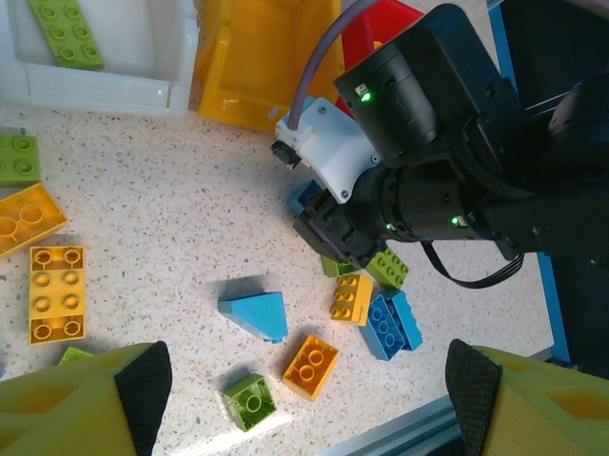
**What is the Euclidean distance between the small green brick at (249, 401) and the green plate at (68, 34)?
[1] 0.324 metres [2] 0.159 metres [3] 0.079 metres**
1

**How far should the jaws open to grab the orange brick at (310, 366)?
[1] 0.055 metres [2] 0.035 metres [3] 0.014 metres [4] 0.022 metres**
2

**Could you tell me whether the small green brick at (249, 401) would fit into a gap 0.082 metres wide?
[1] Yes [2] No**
1

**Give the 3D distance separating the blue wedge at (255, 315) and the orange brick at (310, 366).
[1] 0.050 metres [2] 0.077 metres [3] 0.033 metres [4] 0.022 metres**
2

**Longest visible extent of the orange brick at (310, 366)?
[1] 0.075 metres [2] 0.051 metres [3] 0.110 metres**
2

